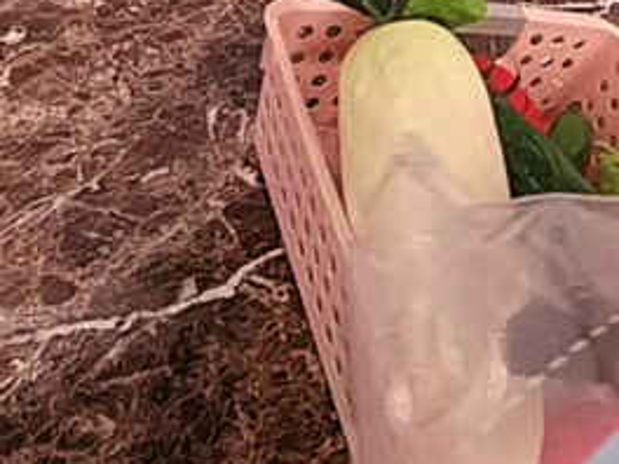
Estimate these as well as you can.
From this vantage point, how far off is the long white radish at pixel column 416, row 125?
286mm.

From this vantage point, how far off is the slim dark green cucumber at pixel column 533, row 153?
333mm.

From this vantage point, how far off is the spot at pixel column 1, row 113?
399mm.

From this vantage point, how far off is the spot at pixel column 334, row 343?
324mm.

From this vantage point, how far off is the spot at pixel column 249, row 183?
406mm.

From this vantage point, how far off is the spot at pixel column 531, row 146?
335mm.

